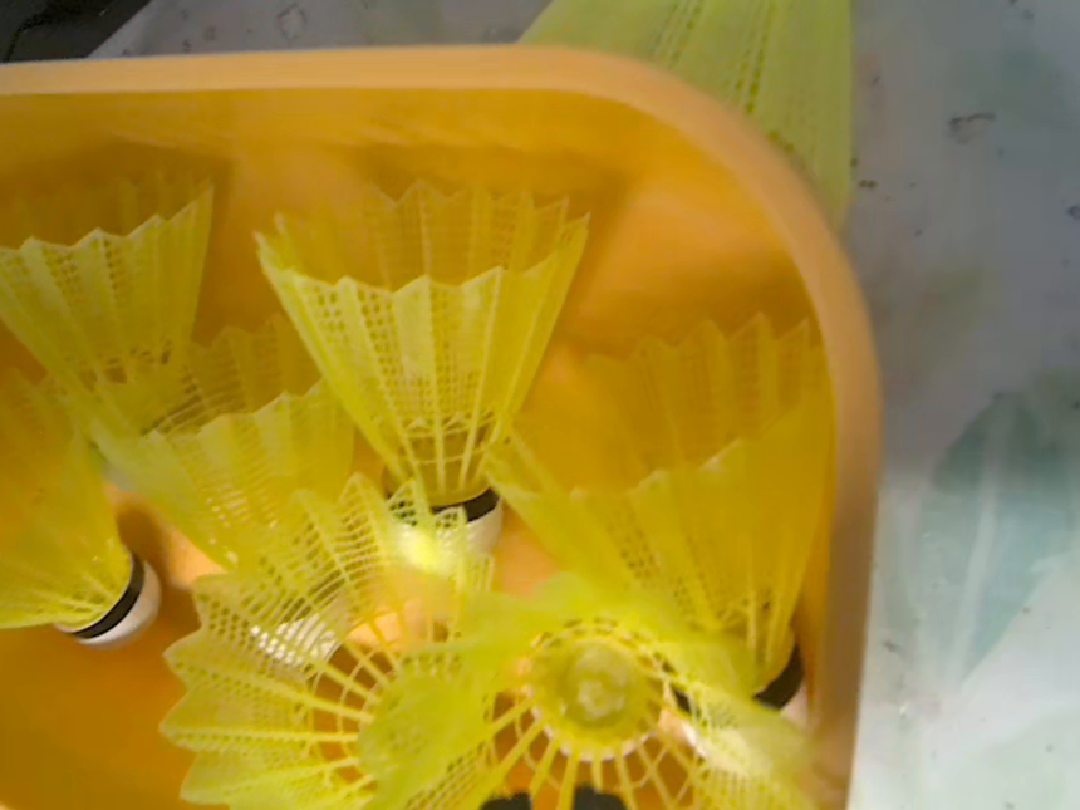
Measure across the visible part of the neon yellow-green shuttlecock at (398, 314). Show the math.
Real size ≈ 5.7 cm
Endpoints: (262, 262), (537, 368)
Size in the image = √((537 − 262)² + (368 − 262)²) = 295 px
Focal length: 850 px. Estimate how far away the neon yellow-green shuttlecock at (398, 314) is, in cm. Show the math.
Depth = focal length × real size ÷ size in the image = 850 × 5.7 ÷ 295 = 16.4 cm
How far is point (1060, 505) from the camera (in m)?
0.157
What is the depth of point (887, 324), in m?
0.167
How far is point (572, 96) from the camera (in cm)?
12.3
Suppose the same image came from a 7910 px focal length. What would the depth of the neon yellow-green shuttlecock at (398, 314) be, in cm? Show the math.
Depth = focal length × real size ÷ size in the image = 7910 × 5.7 ÷ 295 = 152.8 cm
